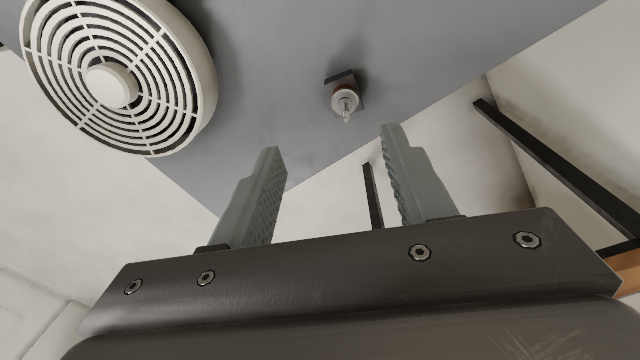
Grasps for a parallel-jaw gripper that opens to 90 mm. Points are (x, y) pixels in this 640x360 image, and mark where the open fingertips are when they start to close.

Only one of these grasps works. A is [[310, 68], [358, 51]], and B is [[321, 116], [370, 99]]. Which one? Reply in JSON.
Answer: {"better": "B", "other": "misses"}

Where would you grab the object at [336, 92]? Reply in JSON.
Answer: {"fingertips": [[322, 110], [367, 98]]}

